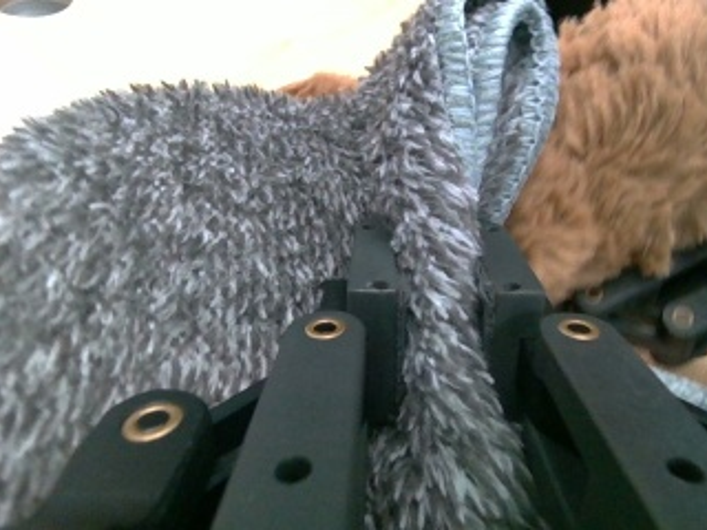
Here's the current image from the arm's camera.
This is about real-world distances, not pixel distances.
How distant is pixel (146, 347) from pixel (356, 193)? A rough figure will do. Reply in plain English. Roughly 6 cm.
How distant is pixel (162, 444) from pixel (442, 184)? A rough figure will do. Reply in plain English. Roughly 7 cm.
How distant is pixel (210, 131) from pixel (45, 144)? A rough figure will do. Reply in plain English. Roughly 4 cm.
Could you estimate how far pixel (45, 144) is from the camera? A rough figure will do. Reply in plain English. 12 cm.
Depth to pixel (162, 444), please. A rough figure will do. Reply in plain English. Close to 6 cm.
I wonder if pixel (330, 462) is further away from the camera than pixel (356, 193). no
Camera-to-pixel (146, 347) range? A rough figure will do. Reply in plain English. The camera is 11 cm from pixel (146, 347).
